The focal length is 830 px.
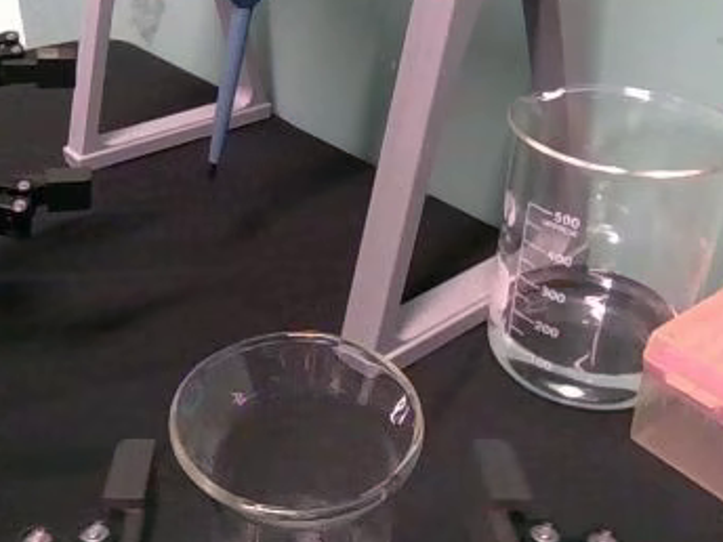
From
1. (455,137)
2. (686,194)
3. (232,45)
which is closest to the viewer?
(686,194)

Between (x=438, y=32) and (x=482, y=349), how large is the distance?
0.158m

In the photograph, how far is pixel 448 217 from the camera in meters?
0.515

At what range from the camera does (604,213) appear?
0.325m

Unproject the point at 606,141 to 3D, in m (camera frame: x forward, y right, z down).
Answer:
(0.388, 0.111, -0.060)

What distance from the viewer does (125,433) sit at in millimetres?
343

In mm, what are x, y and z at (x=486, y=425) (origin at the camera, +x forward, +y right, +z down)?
(363, 52, 65)

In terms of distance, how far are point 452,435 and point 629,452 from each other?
7.1cm

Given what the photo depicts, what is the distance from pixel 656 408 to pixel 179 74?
525 mm

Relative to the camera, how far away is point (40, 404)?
1.163ft

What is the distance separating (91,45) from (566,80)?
305 millimetres

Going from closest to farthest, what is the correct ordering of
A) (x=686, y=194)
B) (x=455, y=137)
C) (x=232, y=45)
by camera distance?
(x=686, y=194)
(x=232, y=45)
(x=455, y=137)

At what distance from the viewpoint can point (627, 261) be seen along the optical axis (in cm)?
33.6

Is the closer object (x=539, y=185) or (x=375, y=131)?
(x=539, y=185)

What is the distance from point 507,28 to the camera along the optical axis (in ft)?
1.461

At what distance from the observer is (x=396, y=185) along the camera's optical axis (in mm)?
348

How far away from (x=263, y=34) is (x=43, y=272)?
277 mm

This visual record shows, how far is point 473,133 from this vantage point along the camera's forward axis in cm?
49.6

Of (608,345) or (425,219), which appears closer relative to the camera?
(608,345)

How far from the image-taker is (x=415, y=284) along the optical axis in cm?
45.2

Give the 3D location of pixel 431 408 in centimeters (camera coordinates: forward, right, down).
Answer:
(37.0, 3.0, 5.9)

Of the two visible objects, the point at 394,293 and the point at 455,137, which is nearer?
the point at 394,293

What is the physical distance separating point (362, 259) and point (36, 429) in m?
0.157
